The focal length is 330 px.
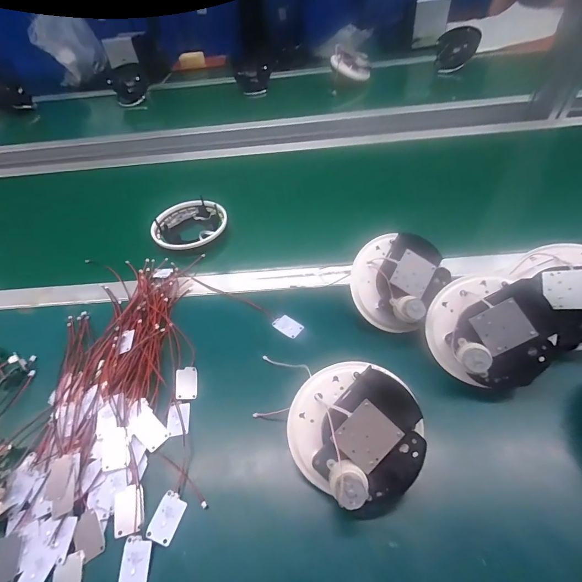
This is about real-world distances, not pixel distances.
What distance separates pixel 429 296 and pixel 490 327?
0.07 m

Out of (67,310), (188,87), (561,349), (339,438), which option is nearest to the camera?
(339,438)

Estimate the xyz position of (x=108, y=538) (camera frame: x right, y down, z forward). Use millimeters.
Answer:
(-171, 232, 311)

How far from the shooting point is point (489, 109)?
942 mm

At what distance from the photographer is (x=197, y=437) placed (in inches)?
14.46

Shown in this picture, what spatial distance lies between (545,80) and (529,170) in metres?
0.20

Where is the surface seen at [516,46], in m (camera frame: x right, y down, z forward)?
(0.765, -0.829, 1.123)

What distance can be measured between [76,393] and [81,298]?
18.5 cm

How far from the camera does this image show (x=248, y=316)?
468 mm

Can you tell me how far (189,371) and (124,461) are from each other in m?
0.11

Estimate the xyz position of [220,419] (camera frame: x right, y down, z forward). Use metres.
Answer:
(-0.081, 0.147, 0.379)

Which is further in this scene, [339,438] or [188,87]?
[188,87]

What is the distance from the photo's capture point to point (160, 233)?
592 millimetres

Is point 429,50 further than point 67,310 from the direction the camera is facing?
Yes

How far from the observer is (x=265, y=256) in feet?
5.26

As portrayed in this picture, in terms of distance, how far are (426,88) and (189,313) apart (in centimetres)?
112.4

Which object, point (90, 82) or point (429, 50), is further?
point (90, 82)

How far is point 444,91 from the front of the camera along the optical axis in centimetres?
106.1

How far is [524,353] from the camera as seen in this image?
344 millimetres

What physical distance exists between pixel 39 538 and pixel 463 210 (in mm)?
1323

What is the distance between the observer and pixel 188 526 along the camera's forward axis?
31.5 centimetres

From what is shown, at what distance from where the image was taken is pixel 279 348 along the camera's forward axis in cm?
42.9

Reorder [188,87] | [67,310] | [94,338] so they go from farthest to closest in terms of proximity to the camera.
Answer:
1. [188,87]
2. [67,310]
3. [94,338]
